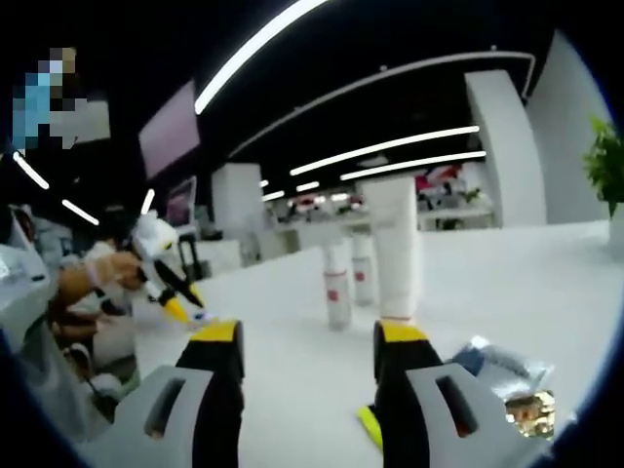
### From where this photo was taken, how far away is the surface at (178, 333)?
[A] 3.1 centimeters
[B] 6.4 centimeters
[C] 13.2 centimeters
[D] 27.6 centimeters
[D] 27.6 centimeters

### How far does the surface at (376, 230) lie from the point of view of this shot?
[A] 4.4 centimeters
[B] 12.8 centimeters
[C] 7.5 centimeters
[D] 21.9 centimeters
[D] 21.9 centimeters

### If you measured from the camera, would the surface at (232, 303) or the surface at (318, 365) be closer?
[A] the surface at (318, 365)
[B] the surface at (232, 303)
[A] the surface at (318, 365)

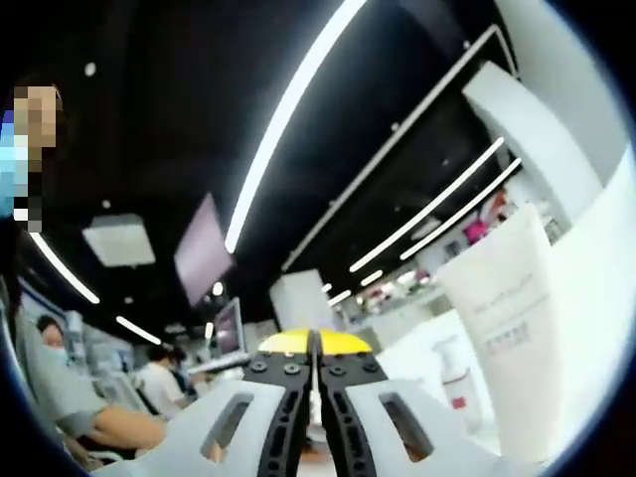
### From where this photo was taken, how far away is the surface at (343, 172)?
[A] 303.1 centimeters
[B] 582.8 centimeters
[A] 303.1 centimeters

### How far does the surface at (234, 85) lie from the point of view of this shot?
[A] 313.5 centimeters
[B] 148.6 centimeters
[B] 148.6 centimeters

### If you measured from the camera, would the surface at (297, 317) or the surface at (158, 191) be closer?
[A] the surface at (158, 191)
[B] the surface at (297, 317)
[A] the surface at (158, 191)

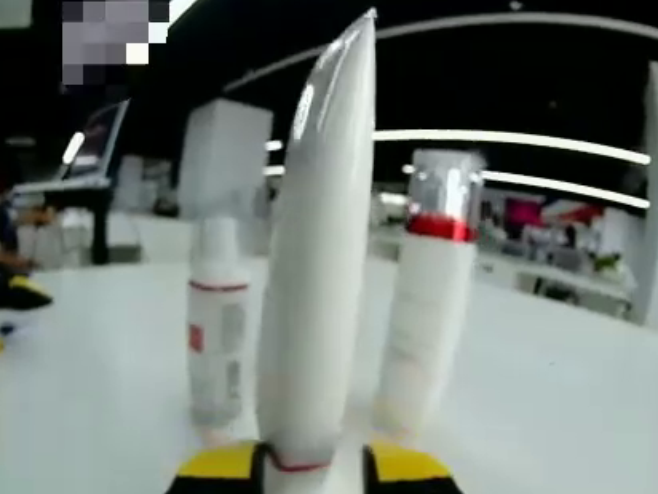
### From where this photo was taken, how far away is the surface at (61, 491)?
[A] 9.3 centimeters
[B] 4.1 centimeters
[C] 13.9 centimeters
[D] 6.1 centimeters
[A] 9.3 centimeters

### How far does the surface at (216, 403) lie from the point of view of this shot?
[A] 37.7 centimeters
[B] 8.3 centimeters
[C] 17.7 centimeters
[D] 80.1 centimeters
[C] 17.7 centimeters

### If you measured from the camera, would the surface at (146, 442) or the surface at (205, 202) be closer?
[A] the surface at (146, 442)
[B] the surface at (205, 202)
[A] the surface at (146, 442)

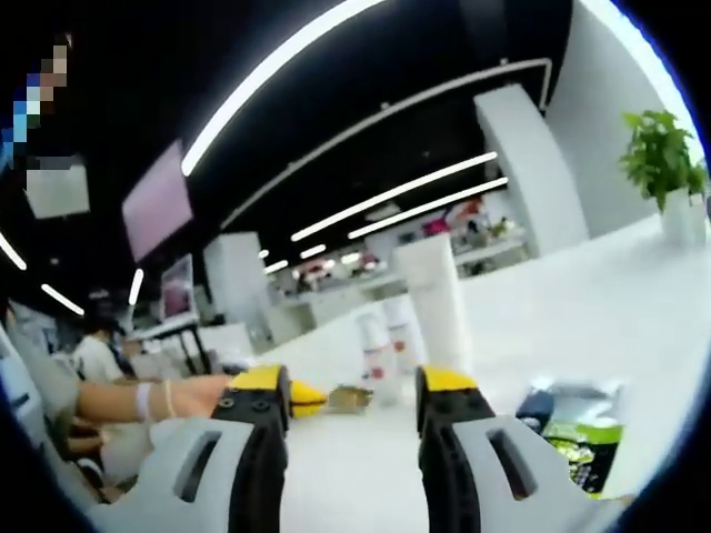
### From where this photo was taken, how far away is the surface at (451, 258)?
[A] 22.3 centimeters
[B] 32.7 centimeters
[A] 22.3 centimeters

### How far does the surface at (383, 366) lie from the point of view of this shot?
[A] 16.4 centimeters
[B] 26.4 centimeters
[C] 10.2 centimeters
[B] 26.4 centimeters

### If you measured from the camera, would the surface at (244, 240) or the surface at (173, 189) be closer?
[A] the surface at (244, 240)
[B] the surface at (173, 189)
[B] the surface at (173, 189)

